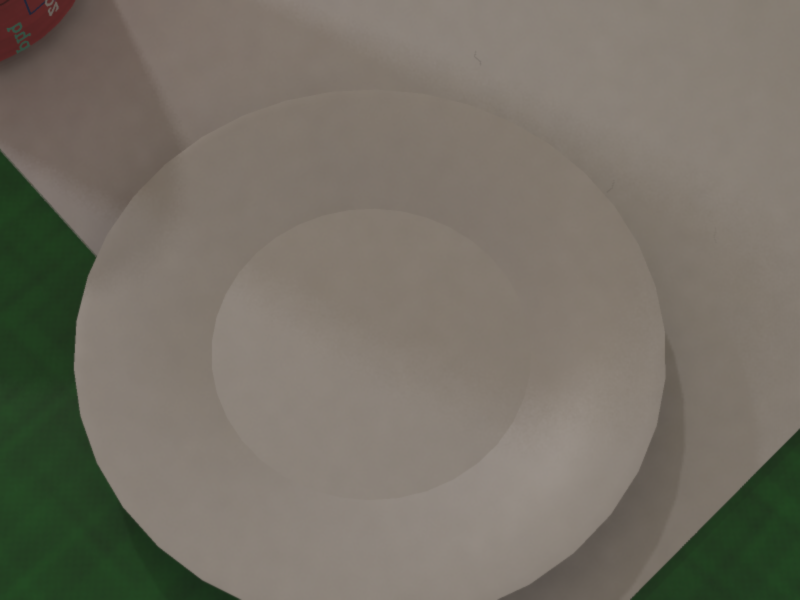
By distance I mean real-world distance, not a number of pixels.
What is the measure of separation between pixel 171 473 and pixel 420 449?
6.6 centimetres

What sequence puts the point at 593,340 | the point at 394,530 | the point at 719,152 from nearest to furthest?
the point at 394,530, the point at 593,340, the point at 719,152

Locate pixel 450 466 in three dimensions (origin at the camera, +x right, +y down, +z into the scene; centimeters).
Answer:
(1.3, 4.4, 30.1)

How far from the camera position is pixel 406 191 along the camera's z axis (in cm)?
33.7

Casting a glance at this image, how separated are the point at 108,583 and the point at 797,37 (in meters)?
0.275

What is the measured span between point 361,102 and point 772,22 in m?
0.145

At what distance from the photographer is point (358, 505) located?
29.4cm

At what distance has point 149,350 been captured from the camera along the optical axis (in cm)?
30.6

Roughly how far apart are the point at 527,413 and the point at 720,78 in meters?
0.138

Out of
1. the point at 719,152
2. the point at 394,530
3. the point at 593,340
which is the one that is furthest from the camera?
the point at 719,152

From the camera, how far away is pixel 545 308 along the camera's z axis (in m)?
0.320

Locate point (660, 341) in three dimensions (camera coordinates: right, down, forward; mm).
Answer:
(70, 11, 306)

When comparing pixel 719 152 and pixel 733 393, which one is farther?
pixel 719 152

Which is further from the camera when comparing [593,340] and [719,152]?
[719,152]

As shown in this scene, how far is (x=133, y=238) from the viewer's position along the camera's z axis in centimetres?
31.8

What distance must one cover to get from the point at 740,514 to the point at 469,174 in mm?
122

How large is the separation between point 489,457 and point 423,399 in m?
0.024

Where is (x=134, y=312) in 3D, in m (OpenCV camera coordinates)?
(-0.073, 0.003, 0.310)

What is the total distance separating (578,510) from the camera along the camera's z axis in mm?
285

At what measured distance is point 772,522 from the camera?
303 mm

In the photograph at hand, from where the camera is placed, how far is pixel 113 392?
297 mm

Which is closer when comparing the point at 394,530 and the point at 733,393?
the point at 394,530

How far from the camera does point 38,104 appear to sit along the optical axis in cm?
35.6
